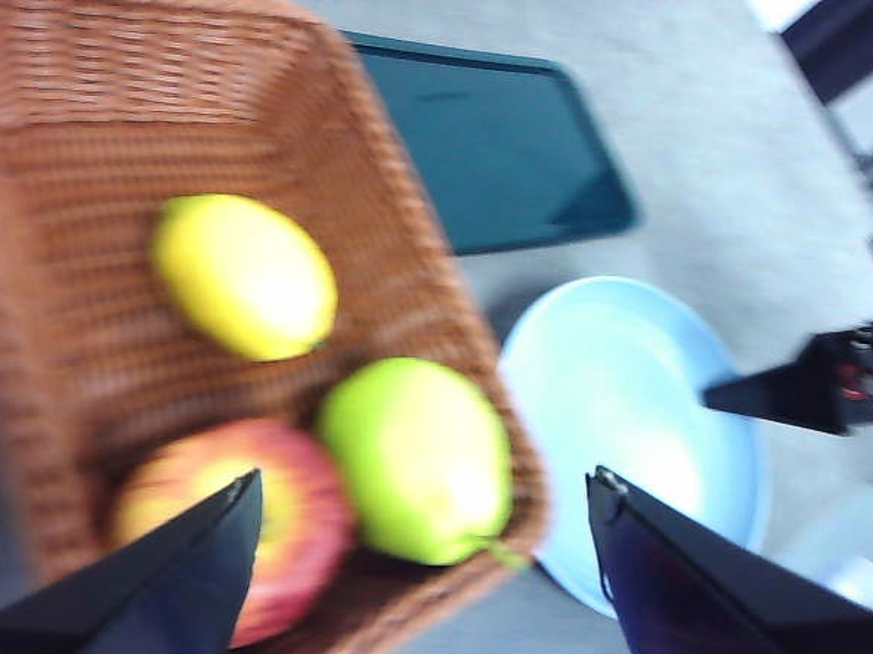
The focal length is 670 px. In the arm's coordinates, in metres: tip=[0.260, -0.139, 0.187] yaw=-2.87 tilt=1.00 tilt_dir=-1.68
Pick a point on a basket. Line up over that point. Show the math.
Basket: at (123, 295)
Spot straight below the gripper: (205, 643)
Gap right in the picture ≈ -0.058 m
Gap up in the picture ≈ 0.131 m
Picture right, in the arm's axes = (cos(yaw), sin(yaw)) = (cos(-2.87), sin(-2.87)) = (-0.963, -0.268)
Picture up, in the arm's axes = (-sin(yaw), cos(yaw)) = (0.268, -0.963)
Move = gap right × picture right + gap up × picture up = -0.058 × (-0.963, -0.268) + 0.131 × (0.268, -0.963) = (0.091, -0.111) m
New position = tip + move = (0.260, -0.139) + (0.091, -0.111) = (0.351, -0.250) m
Length of the move = √(0.091² + (-0.111)²) = 0.144 m
Lined up to begin with (within 0.02 m)? 0.144 ≥ 0.02, so no
